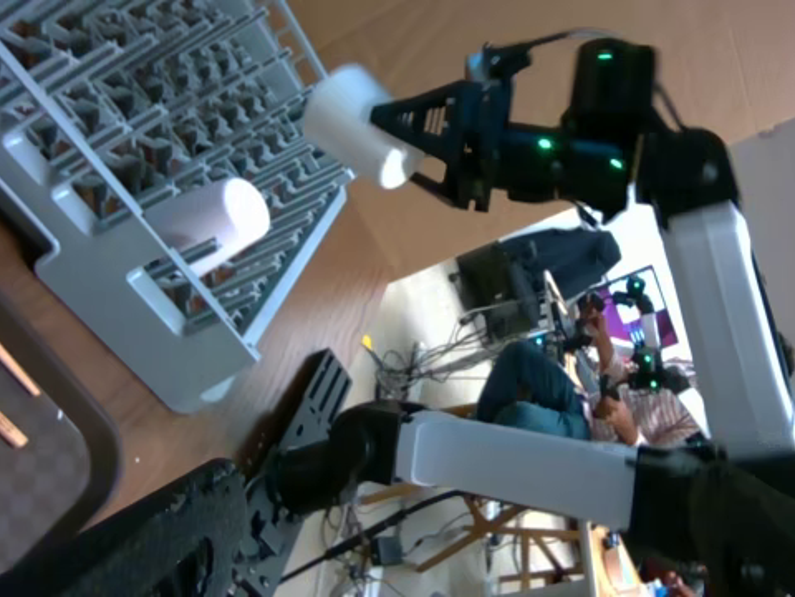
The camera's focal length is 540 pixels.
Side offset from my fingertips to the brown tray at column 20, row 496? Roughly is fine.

left: 277 millimeters

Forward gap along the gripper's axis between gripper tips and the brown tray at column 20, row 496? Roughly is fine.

171 millimeters

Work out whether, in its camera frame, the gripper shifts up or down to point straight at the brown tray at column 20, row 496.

down

